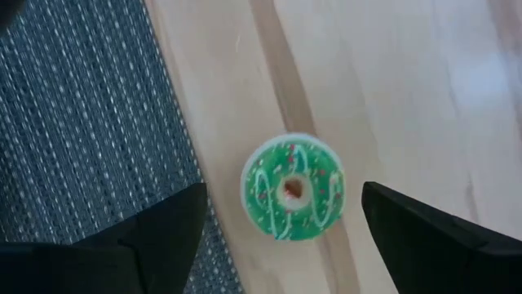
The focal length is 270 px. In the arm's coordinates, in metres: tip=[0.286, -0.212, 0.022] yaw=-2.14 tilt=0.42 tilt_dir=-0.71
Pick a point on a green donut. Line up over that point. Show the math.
Green donut: at (292, 175)
Spot straight below the gripper: (284, 193)
Error right in the image: about 0.004 m
Error up in the image: about 0.007 m
Image right, in the arm's axes = (cos(yaw), sin(yaw)) = (cos(-2.14), sin(-2.14)) = (-0.539, -0.842)
Image up, in the arm's axes = (-sin(yaw), cos(yaw)) = (0.842, -0.539)
Move = error right * image right + error up * image up = 0.004 * (-0.539, -0.842) + 0.007 * (0.842, -0.539) = (0.004, -0.007) m
Target = tip + move = (0.286, -0.212) + (0.004, -0.007) = (0.290, -0.219) m
Length of the move = sqrt(0.004^2 + (-0.007)^2) = 0.008 m
Lined up already (within 0.02 m)? 0.008 < 0.02, so yes
